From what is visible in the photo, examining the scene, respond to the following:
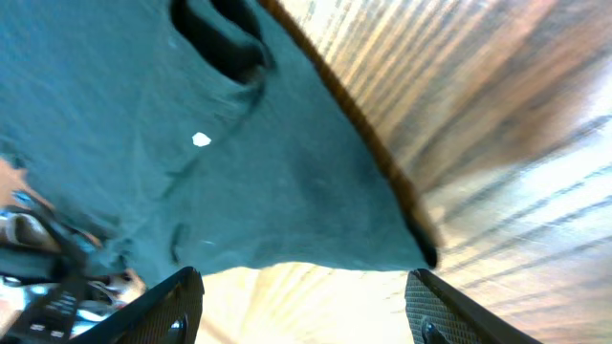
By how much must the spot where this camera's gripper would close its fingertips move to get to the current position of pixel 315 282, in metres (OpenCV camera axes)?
(0.008, 0.036, 0.101)

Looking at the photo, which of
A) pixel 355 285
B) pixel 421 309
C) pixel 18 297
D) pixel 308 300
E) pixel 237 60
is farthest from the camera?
pixel 18 297

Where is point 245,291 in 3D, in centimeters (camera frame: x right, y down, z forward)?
(-5.3, 11.2, 28.5)

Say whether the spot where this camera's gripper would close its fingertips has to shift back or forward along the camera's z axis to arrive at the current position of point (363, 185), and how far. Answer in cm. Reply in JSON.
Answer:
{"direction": "forward", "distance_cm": 1.8}

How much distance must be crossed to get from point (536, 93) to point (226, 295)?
33.1 centimetres

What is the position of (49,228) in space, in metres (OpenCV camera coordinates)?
(-0.483, 0.111, 0.584)

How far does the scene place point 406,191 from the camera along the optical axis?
10.9 centimetres

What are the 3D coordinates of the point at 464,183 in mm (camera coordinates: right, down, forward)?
(50, 4, 95)

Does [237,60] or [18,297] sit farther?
[18,297]

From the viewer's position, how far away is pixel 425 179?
0.102m

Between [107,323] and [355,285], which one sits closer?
[107,323]

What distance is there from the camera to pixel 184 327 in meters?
0.082

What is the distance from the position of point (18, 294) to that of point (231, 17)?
0.691 meters

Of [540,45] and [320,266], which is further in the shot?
[320,266]

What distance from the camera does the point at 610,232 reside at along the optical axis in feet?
0.269

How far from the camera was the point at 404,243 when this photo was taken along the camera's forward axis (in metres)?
0.121

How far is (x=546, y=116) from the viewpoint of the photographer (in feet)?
0.237

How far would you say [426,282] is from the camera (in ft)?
0.265

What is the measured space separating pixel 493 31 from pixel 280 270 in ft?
0.604

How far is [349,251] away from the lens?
141 millimetres

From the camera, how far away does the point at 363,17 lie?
79 millimetres

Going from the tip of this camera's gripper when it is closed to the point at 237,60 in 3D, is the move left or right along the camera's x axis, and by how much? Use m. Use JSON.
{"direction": "left", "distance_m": 0.022}

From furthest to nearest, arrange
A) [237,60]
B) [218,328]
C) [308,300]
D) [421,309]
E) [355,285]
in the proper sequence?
[218,328], [308,300], [355,285], [237,60], [421,309]

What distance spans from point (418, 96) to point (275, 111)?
49 mm

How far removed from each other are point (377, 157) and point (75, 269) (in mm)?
669

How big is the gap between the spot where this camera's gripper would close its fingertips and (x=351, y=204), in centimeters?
4.0

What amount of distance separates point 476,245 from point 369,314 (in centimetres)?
10.1
